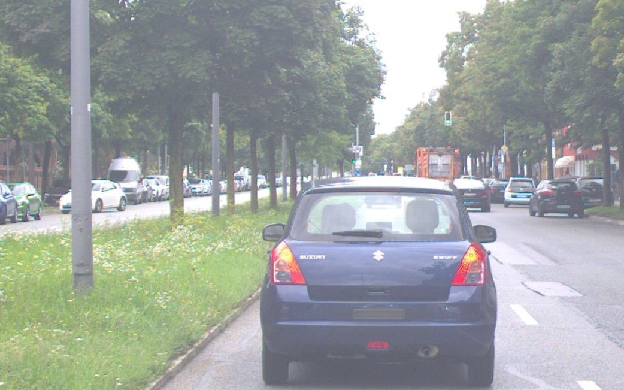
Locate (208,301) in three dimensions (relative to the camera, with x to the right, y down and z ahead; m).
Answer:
(-0.96, 0.98, 19.10)

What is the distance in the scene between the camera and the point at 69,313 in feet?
54.8

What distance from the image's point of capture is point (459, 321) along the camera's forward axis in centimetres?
1367

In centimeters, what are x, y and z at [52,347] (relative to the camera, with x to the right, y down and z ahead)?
(-177, 104, 1413)

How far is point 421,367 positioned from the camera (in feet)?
47.3

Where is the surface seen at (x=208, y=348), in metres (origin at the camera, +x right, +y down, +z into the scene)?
(-0.84, 1.23, 16.64)

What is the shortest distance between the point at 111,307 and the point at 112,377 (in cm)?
456

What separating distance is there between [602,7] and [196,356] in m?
52.1

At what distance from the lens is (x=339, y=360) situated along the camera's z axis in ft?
44.9

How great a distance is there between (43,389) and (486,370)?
3437 millimetres

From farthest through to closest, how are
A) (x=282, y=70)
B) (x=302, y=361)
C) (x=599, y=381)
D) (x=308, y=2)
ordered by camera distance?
(x=282, y=70) → (x=308, y=2) → (x=599, y=381) → (x=302, y=361)

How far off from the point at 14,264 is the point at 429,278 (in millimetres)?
12142

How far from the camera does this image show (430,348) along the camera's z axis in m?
13.7

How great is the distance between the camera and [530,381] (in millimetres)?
15243

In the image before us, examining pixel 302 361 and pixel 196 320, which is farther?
pixel 196 320

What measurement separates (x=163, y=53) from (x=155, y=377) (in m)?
25.9

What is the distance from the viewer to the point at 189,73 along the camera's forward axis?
3832 cm

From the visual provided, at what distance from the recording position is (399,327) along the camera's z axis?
538 inches

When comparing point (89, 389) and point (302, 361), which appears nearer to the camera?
point (89, 389)

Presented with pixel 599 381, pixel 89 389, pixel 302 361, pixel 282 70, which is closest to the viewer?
pixel 89 389

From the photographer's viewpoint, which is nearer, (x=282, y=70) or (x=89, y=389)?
(x=89, y=389)

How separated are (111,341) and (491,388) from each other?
2.71 m

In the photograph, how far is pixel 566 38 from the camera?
72315mm
